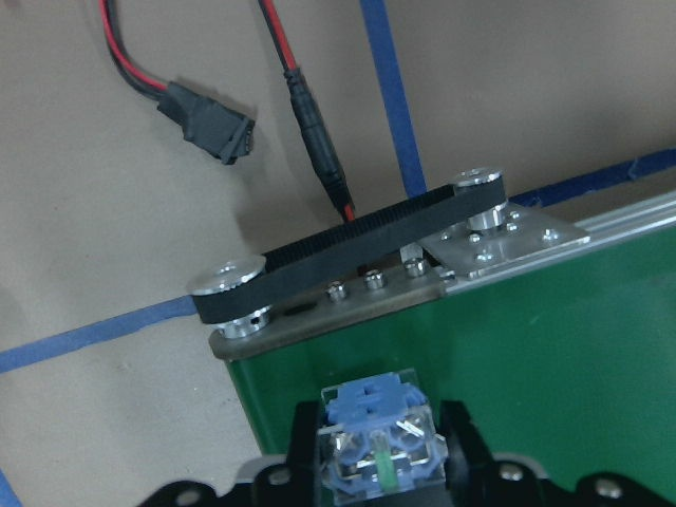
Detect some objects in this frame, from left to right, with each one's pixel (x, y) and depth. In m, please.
1. black cable connector: [225, 133]; 0.197 m
2. black cable connector: [325, 164]; 0.213 m
3. green conveyor belt: [569, 367]; 0.182 m

